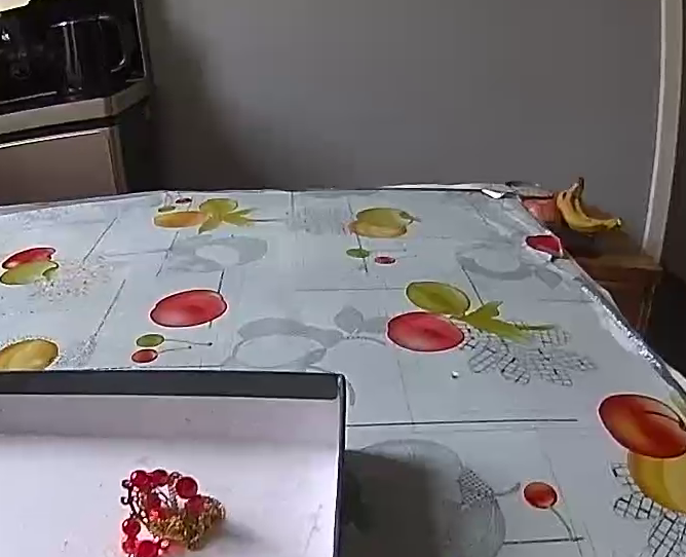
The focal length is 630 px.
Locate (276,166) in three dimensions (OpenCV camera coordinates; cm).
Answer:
(-15.0, -27.0, 151.3)

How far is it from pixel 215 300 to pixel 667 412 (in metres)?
0.316

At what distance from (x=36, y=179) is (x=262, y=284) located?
0.856 meters

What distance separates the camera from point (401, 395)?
1.133ft

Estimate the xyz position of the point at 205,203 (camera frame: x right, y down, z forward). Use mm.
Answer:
(-143, -81, 664)

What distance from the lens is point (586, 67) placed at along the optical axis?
4.711 feet

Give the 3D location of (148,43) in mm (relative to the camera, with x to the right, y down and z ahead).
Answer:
(-419, -572, 1379)

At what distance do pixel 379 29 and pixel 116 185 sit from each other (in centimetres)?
70.1

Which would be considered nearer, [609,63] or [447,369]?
[447,369]

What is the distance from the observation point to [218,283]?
478mm

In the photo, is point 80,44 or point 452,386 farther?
point 80,44

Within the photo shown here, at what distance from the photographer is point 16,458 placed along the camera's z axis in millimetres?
280

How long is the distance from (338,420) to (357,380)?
0.068 metres

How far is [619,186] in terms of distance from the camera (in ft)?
5.109

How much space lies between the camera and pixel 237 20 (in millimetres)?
1371

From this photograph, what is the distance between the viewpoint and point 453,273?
0.502 metres

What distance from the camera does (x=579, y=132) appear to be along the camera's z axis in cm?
150.1

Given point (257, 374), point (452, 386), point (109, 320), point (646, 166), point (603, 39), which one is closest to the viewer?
point (257, 374)

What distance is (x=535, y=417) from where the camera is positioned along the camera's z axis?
1.083 feet

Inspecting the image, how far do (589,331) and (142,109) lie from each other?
3.872 ft

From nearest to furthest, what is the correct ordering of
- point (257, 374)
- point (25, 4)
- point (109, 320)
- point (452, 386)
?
point (257, 374), point (452, 386), point (109, 320), point (25, 4)

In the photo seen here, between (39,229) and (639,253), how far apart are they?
1206mm

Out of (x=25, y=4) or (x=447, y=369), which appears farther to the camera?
(x=25, y=4)
